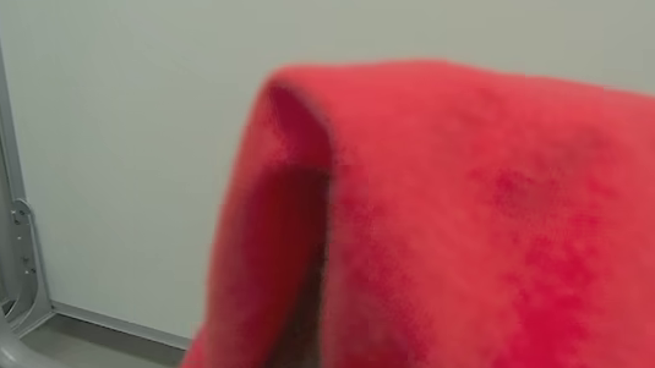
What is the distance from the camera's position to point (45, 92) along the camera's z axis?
0.790 meters

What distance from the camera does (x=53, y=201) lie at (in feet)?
2.812

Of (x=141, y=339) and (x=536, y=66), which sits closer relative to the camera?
(x=536, y=66)

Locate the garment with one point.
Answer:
[565,283]

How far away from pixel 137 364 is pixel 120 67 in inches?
17.94

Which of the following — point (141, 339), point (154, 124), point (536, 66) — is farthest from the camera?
point (141, 339)

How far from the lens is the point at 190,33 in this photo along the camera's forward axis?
675 mm

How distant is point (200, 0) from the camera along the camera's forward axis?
0.656 meters

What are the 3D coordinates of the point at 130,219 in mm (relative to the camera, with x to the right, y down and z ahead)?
(-260, 47, 813)

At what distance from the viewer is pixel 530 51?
1.779 feet

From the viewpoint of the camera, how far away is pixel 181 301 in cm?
82.9

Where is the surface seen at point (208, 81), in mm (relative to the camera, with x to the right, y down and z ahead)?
(-133, -117, 689)

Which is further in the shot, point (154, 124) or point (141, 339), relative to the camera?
point (141, 339)

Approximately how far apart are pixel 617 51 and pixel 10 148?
2.517ft

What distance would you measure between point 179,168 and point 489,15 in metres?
0.413

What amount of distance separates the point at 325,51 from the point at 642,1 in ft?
0.989

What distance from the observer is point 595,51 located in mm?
520

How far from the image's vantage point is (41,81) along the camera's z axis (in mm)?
787
